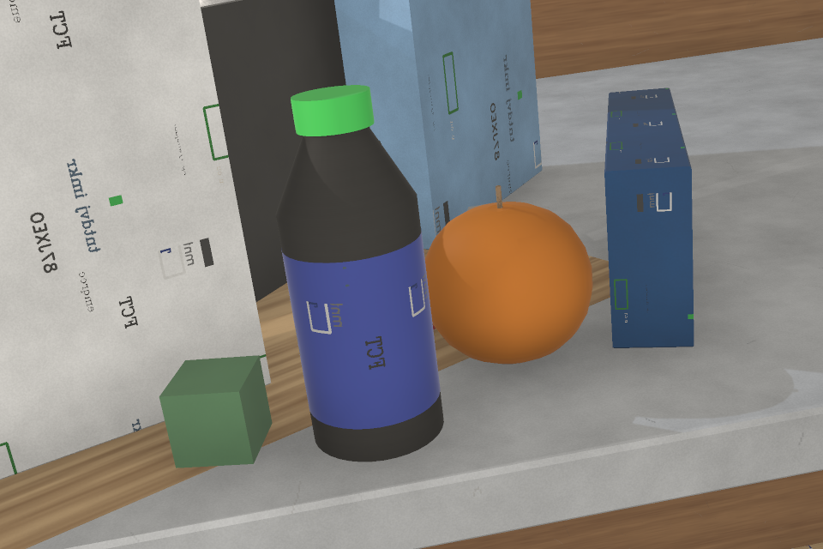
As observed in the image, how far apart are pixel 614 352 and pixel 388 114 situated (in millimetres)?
229

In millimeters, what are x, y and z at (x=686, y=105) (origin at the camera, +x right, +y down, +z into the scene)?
(276, -170, 940)

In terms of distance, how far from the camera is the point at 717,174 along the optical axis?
69.7 centimetres

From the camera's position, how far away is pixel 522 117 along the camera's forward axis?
720 millimetres

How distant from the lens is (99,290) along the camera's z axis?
1.303ft

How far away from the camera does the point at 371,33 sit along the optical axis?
1.883ft

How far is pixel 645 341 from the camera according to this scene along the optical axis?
0.440 meters

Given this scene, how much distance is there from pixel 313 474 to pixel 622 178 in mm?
185

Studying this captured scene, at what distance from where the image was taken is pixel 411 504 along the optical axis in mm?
357

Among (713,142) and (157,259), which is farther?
(713,142)

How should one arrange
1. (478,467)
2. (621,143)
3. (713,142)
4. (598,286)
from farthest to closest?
(713,142)
(598,286)
(621,143)
(478,467)

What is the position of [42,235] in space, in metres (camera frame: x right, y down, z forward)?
(-0.150, -0.016, 0.380)

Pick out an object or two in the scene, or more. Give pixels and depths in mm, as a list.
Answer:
- box (648, 222): 419 mm
- cube (217, 412): 376 mm

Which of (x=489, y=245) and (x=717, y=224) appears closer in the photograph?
(x=489, y=245)

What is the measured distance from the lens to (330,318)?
35.5 cm

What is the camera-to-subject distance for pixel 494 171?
68.0cm

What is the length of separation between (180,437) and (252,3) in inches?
10.65

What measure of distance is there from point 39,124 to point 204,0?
330 mm
